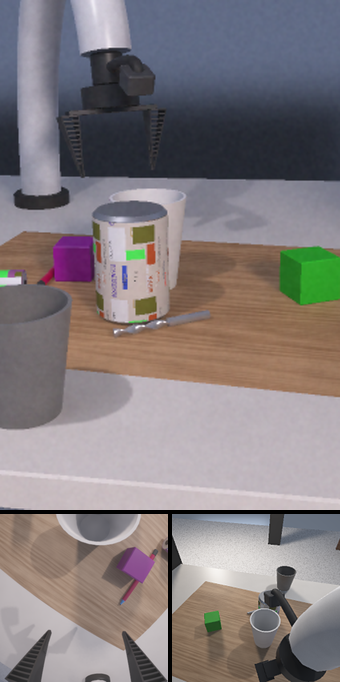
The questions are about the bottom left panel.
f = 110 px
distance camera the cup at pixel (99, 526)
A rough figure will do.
7 in

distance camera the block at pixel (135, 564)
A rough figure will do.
6 in

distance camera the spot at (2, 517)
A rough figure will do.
6 in

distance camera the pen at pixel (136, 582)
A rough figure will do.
8 in

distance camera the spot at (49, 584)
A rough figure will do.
9 in

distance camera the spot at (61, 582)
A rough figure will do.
8 in

